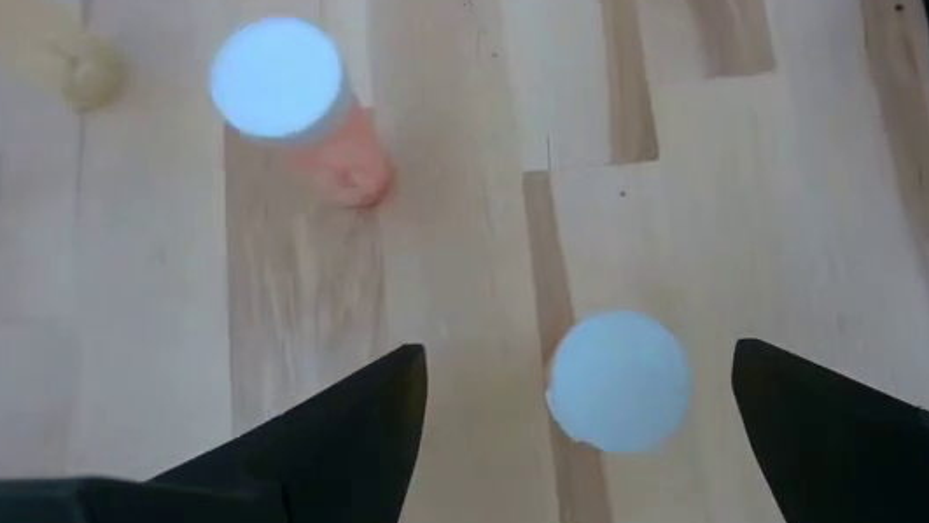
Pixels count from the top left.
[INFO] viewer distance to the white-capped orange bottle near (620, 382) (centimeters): 10
